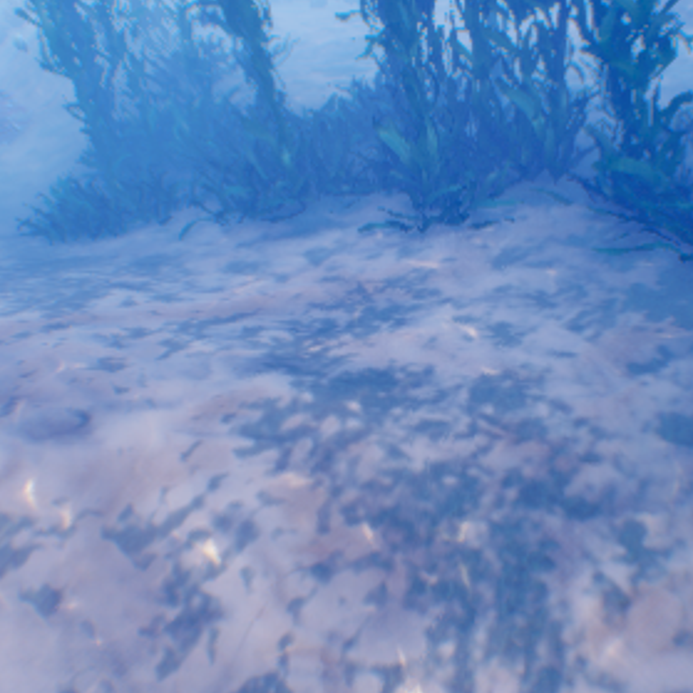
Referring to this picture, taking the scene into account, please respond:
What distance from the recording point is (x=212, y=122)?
41.4ft

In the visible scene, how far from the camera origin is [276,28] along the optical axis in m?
24.3

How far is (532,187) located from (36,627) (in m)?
7.30

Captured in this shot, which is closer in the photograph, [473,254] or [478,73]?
[473,254]

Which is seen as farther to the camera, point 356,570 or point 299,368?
point 299,368

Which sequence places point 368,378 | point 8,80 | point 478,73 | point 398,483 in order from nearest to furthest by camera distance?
point 398,483
point 368,378
point 478,73
point 8,80

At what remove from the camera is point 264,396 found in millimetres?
6188

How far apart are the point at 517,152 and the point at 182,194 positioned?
5.09m

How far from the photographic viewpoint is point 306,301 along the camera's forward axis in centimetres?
809

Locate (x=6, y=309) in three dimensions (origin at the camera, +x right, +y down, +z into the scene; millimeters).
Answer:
(-3128, -356, 7817)

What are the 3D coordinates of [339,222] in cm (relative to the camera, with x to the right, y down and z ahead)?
(-5, -158, 1008)

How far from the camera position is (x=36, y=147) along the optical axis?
15.1m

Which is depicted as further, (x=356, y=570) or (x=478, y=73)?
(x=478, y=73)

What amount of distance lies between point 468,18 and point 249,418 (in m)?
5.74

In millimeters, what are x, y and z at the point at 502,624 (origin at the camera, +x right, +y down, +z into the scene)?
(946, 1646, 4655)

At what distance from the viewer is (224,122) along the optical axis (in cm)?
1309

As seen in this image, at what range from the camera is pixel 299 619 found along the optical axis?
4909 mm

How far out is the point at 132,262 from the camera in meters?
9.99

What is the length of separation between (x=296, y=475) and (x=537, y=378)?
2.07m

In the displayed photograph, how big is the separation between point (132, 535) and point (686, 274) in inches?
208

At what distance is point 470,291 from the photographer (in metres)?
7.74

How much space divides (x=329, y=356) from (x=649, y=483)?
2.83 metres

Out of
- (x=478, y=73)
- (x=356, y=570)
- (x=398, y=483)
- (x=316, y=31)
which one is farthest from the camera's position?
(x=316, y=31)
